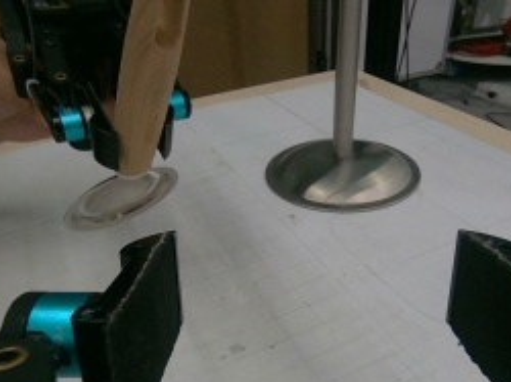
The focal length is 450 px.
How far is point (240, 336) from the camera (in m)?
0.273
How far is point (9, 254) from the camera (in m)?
0.357
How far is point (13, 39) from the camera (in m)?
0.216
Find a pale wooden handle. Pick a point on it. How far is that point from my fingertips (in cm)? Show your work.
Where the fingertips would meet: at (304, 270), depth ≈ 11.2 cm
Pale wooden handle: at (137, 121), depth ≈ 18.1 cm
Forward = object depth - fingertip depth = 18.1 - 11.2 = 6.9 cm
Right of the fingertips ≈ -6.3 cm
Down from the fingertips ≈ -5.7 cm
Distance = √(forward² + right² + down²) = √(6.9² + (-6.3)² + (-5.7)²) = 10.9 cm
